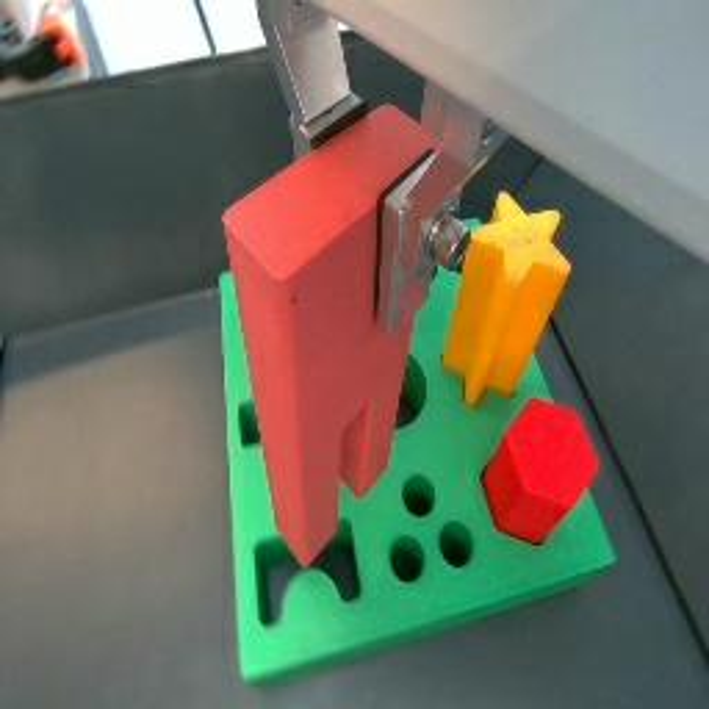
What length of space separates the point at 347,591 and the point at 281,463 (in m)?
0.157

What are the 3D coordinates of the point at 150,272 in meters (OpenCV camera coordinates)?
(-0.179, -0.056, 0.395)

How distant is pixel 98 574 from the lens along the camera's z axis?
12.14 inches

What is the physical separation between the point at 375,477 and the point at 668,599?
226 mm

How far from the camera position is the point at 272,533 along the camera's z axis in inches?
10.65

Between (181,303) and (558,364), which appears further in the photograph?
(181,303)

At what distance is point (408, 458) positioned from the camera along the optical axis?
11.46 inches

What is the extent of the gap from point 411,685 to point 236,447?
16.4 cm

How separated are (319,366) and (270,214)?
0.042 m

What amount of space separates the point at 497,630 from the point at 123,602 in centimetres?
25.9

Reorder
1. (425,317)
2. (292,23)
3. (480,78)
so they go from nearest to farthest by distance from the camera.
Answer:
(480,78) → (292,23) → (425,317)

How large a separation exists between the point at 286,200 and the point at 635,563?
32.8 cm

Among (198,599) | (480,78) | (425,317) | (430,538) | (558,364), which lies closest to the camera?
(480,78)

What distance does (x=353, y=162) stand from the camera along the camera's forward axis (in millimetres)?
124

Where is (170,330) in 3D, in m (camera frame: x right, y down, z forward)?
(-0.162, -0.016, 0.397)

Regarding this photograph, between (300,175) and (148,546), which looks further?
(148,546)

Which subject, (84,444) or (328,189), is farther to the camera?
(84,444)

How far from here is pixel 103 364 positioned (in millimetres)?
383

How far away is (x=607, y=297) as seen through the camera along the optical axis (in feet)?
1.178

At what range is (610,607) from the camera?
29.6 centimetres

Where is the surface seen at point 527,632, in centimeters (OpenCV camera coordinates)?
(12.3, 14.2, 29.0)

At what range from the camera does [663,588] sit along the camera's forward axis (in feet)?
0.986

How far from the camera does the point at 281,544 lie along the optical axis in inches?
11.06
